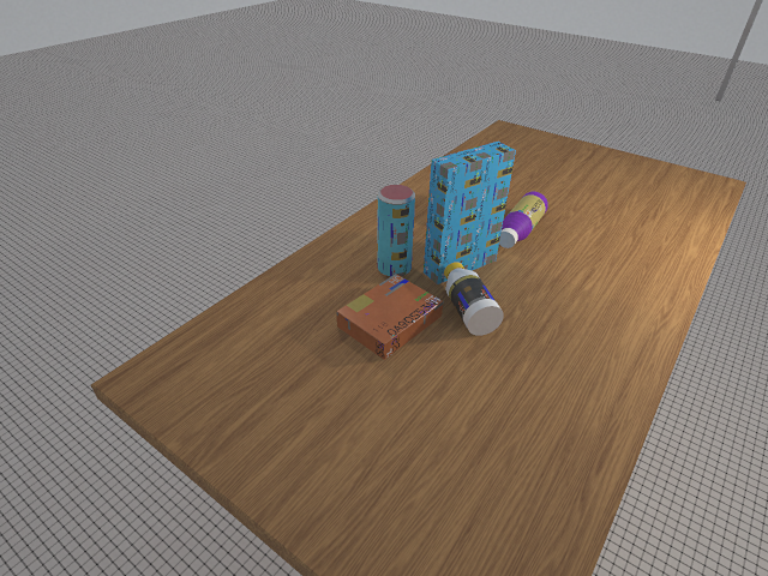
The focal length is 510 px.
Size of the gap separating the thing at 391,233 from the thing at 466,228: 2 centimetres
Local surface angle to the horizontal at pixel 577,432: 0°
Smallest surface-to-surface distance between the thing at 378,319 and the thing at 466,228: 5 centimetres
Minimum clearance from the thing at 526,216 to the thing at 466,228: 2 centimetres
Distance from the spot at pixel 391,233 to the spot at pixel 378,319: 14 centimetres
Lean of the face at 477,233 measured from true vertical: 0°
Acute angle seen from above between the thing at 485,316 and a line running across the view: 75°
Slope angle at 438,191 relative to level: 90°
